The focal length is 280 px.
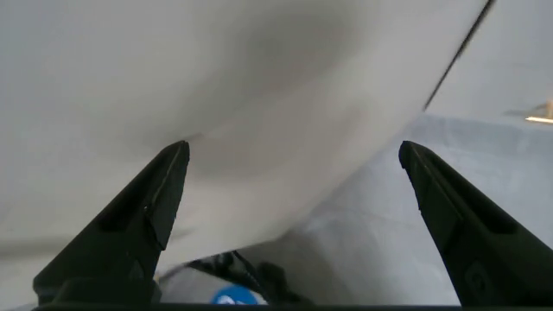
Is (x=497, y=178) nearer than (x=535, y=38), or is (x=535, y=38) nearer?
(x=535, y=38)

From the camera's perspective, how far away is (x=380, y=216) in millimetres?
689

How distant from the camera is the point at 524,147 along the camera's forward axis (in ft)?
2.08

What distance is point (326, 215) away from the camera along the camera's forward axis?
2.370 ft

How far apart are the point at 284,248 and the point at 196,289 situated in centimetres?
28.2

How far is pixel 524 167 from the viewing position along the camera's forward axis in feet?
2.05

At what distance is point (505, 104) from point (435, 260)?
0.38 metres

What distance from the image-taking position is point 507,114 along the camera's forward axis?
464 millimetres

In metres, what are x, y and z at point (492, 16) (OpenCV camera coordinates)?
(0.216, -0.138, 0.279)

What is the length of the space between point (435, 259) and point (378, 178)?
0.22 meters

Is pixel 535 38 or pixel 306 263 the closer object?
pixel 535 38

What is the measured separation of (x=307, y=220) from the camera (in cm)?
73.7

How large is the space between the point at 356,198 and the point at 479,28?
1.568 ft

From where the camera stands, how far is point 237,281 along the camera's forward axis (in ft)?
1.63

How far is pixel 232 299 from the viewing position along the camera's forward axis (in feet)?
1.60

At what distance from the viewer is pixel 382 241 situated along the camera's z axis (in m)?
0.68

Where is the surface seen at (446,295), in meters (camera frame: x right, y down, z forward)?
(0.376, 0.308, 0.620)

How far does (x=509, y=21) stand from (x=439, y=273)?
551 mm

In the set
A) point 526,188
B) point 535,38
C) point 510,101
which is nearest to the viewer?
point 535,38

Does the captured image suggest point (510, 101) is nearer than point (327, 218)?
Yes

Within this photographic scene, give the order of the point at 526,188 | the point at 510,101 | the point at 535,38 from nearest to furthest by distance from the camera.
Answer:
the point at 535,38
the point at 510,101
the point at 526,188

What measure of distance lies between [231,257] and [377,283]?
0.36m

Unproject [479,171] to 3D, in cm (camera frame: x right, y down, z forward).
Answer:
(47.0, 3.7, 64.9)
